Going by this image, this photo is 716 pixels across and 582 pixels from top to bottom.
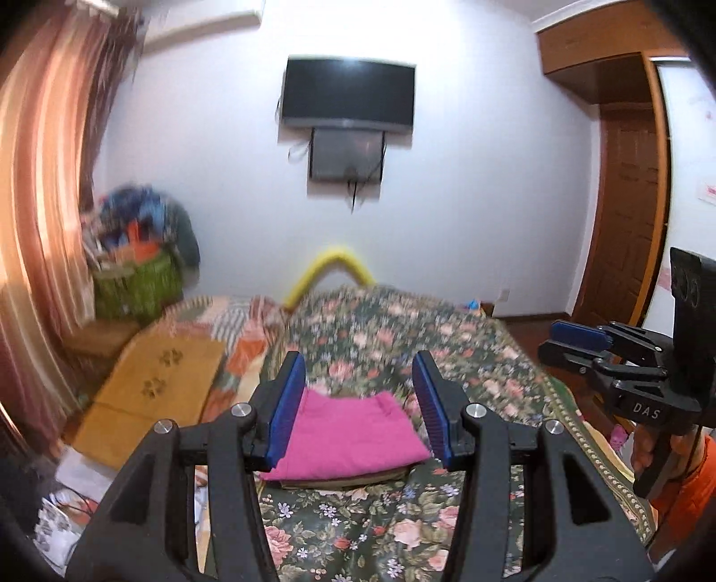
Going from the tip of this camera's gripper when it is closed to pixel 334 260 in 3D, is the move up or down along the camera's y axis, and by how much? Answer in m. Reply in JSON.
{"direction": "up", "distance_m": 0.202}

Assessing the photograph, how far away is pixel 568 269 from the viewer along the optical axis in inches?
73.91

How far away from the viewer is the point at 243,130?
126.4 cm

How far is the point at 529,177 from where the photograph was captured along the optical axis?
154.4 centimetres

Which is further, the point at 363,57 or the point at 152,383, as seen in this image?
the point at 363,57

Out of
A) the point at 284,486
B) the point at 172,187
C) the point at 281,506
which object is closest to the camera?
the point at 281,506

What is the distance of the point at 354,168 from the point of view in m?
1.362

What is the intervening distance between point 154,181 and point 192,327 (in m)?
1.146

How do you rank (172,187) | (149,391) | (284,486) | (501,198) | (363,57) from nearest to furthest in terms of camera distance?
1. (284,486)
2. (149,391)
3. (363,57)
4. (172,187)
5. (501,198)

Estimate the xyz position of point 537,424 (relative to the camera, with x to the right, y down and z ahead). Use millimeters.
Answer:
(380, 289, 443)

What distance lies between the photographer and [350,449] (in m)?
0.367

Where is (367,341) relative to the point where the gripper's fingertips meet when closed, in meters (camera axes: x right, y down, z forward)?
(0.021, 0.107, 0.603)

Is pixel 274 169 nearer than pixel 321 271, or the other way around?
pixel 274 169

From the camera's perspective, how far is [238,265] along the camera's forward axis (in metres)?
1.550

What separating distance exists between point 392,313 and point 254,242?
1.050 m

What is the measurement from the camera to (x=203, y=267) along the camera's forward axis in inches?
59.86

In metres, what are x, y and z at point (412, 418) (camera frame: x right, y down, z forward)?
(0.099, 0.241, 0.467)

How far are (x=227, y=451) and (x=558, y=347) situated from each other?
198 mm

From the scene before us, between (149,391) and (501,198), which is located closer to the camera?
(149,391)

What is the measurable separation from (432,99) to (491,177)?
61.9 centimetres

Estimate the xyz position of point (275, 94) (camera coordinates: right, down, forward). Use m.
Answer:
(-0.468, -1.090, 1.207)

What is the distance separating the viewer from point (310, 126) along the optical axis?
1.256 metres

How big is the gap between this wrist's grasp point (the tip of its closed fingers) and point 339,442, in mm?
320

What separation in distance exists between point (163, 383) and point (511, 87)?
2358mm

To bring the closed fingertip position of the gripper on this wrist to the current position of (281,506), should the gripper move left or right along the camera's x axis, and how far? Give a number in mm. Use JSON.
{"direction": "left", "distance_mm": 107}

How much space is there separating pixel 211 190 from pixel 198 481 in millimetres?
1498

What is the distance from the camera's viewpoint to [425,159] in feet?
4.753
